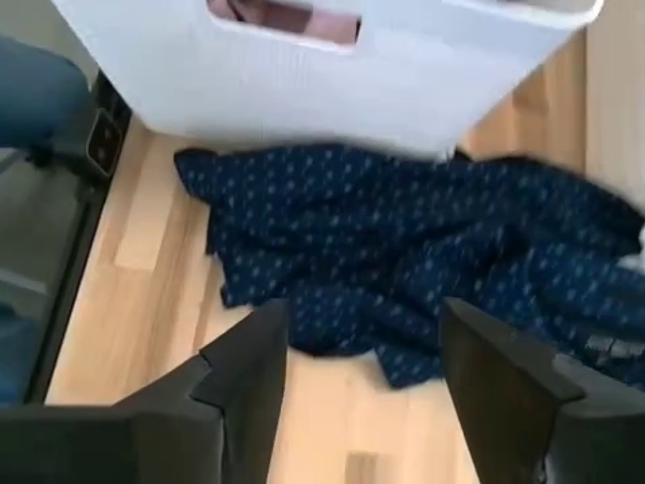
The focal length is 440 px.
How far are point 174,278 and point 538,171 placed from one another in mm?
308

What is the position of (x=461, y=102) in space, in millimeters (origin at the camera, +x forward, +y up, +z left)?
(256, 82, -81)

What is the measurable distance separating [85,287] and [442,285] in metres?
0.272

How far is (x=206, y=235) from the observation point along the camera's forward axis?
36.1cm

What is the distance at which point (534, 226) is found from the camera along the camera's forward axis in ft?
1.057

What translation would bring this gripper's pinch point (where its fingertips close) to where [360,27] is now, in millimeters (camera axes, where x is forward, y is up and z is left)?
(100, 122, -9)

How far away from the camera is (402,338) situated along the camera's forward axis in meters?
0.322

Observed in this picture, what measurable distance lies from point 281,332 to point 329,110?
0.743 ft

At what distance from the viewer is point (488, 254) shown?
12.09 inches

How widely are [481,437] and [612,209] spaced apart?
349 millimetres

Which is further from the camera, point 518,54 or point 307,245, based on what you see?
point 307,245

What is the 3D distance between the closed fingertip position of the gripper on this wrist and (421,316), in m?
0.218

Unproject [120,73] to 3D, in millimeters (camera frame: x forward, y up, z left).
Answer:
(294, 115, 138)

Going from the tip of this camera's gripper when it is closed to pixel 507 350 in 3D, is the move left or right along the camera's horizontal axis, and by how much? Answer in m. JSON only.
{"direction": "right", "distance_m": 0.022}

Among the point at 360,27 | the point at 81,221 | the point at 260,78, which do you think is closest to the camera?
the point at 360,27

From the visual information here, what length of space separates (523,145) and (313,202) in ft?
0.771

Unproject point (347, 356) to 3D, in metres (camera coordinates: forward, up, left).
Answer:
(0.348, -0.092, -0.020)

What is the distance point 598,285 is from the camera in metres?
0.296

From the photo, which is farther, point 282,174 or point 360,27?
point 282,174

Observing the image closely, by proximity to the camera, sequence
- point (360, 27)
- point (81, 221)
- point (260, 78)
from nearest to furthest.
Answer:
point (360, 27) < point (260, 78) < point (81, 221)

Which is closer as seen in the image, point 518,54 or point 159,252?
point 518,54

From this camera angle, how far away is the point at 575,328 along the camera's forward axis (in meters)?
0.303

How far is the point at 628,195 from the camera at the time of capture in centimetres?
36.0

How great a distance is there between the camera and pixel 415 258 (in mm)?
311

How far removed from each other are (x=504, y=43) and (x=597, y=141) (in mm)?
270

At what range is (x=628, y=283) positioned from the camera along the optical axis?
298 millimetres

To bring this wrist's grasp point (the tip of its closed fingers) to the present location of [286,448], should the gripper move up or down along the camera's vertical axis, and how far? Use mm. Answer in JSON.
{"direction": "down", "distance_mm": 134}
